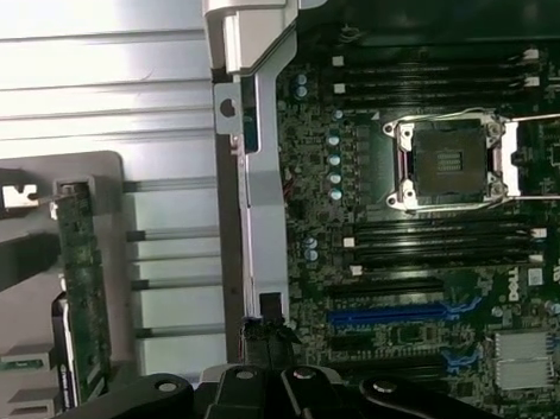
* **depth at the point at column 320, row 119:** 0.360 meters.
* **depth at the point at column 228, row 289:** 0.364 meters.
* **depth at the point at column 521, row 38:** 0.363 meters.
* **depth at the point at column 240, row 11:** 0.208 meters.
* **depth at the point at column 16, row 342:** 0.360 meters.
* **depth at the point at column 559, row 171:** 0.384 meters.
